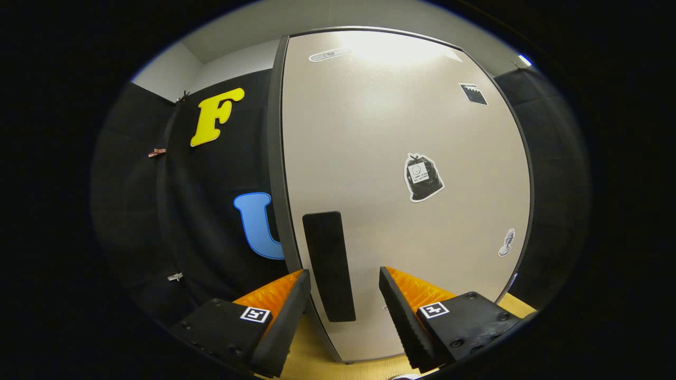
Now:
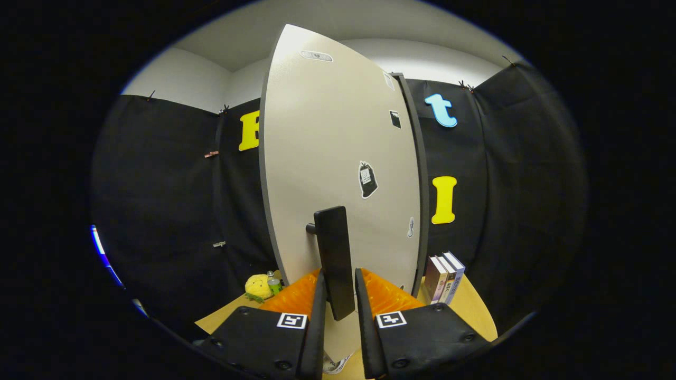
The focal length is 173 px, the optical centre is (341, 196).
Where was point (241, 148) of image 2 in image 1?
[193, 142]
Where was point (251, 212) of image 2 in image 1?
[206, 233]
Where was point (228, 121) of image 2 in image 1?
[184, 109]
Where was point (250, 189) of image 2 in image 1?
[202, 199]
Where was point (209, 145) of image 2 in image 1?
[157, 141]
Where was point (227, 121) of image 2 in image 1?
[183, 109]
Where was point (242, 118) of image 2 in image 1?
[201, 104]
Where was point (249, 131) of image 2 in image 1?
[206, 119]
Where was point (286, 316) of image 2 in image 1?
on the gripper
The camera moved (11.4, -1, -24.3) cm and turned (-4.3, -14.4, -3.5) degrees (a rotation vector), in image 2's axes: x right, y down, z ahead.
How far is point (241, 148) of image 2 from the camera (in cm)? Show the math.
In image 1: (193, 142)
Lens distortion: too large to triangulate
Depth by eye ≈ 90.5 cm
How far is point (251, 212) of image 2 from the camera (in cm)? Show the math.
In image 1: (206, 233)
Lens distortion: too large to triangulate
Depth by eye ≈ 90.8 cm
